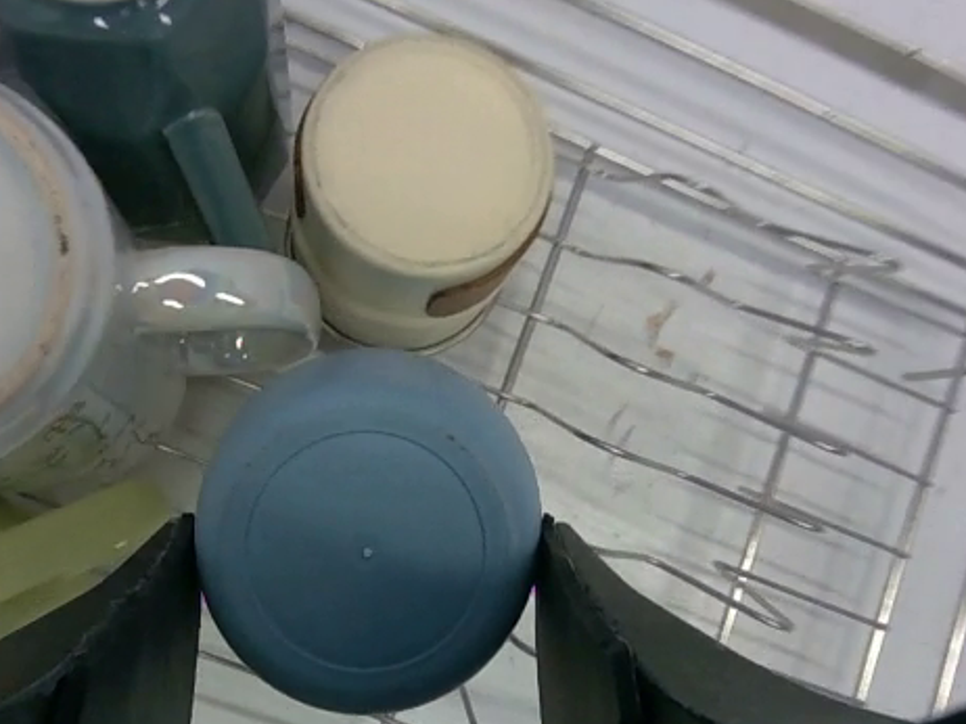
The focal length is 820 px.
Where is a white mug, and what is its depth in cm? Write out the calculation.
Pixel: (425, 147)
Edge pixels: (295, 185), (548, 199)
Apparent size = √((548 - 295)² + (199 - 185)²) = 253 px
True size ≈ 6.4 cm
Depth = focal length · true size / apparent size = 820 · 6.4 / 253 = 20.7 cm
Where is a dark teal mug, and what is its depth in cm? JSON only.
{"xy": [141, 38], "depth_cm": 17.4}
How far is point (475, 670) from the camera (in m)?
0.13
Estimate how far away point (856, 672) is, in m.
0.33
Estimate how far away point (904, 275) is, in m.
0.35
